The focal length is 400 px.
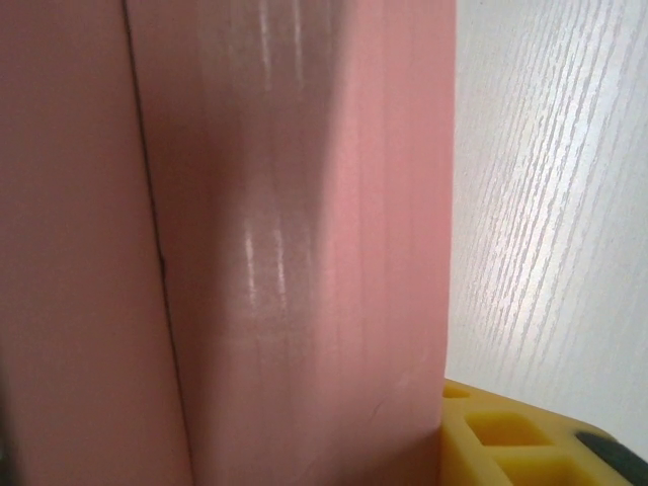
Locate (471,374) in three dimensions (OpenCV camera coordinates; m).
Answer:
(0.063, 0.054, 0.164)

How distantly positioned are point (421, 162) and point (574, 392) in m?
0.160

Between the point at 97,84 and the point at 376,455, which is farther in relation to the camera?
the point at 376,455

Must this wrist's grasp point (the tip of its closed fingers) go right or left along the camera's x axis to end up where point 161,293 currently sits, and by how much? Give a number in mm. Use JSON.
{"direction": "left", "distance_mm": 21}

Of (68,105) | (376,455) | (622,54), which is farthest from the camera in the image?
(622,54)

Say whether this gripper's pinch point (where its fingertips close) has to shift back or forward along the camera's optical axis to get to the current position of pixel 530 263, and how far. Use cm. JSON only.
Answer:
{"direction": "forward", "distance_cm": 6.1}

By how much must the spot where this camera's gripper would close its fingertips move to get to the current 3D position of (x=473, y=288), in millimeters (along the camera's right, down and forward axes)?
(59, -17, 64)

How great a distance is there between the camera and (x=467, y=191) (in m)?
0.150

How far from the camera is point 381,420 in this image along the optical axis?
2.40 inches

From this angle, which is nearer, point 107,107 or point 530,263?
point 107,107

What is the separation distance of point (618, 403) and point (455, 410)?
142mm

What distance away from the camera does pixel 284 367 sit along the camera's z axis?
53 millimetres

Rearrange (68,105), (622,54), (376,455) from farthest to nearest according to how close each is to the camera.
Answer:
1. (622,54)
2. (376,455)
3. (68,105)

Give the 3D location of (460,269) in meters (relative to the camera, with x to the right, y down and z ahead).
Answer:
(0.055, 0.010, 0.155)

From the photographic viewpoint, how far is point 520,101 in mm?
143

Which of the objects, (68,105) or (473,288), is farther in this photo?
(473,288)

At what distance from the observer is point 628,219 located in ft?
0.491

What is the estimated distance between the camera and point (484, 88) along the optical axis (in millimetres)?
143

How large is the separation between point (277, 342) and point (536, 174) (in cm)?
13.5

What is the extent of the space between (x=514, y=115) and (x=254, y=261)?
13.3 centimetres

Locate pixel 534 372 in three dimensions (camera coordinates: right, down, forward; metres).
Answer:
(0.088, 0.053, 0.163)

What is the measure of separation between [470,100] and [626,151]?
6.1 centimetres

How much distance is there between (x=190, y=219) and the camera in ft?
0.150

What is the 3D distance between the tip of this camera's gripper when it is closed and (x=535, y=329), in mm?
108

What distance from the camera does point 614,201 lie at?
0.149 meters

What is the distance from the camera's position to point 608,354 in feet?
0.526

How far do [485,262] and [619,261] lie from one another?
0.052 meters
